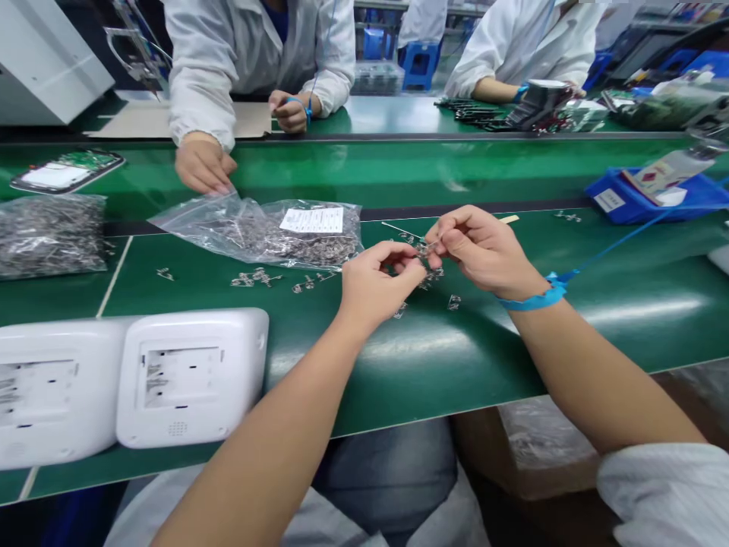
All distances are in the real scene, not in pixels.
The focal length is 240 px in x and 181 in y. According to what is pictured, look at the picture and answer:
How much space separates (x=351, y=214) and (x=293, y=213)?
0.282 ft

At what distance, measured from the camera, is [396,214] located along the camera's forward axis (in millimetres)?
412

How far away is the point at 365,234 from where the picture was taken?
1.219 feet

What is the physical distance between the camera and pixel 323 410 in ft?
0.654

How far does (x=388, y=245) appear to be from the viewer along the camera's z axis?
0.764ft

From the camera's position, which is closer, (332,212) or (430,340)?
(430,340)

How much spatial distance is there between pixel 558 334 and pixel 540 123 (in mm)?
799

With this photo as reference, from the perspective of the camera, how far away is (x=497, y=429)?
0.384 meters

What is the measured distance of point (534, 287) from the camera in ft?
0.754

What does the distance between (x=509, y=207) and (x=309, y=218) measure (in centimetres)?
138.5

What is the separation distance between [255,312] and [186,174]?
26.6 centimetres

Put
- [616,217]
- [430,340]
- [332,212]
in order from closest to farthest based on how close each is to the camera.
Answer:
1. [430,340]
2. [332,212]
3. [616,217]

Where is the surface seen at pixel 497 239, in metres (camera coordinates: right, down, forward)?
(0.120, -0.040, 0.220)

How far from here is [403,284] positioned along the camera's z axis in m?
0.230

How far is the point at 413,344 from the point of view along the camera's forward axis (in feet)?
0.949

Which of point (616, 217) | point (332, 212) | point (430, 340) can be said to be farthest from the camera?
point (616, 217)

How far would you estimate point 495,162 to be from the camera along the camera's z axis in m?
1.079

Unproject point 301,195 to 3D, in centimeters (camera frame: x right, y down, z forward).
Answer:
(-27.8, -45.2, 104.1)

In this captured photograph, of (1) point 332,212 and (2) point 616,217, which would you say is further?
(2) point 616,217

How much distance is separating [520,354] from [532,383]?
40mm

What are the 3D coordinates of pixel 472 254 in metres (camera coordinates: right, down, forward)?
(0.103, -0.024, 0.231)

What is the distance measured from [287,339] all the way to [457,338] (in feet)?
0.703
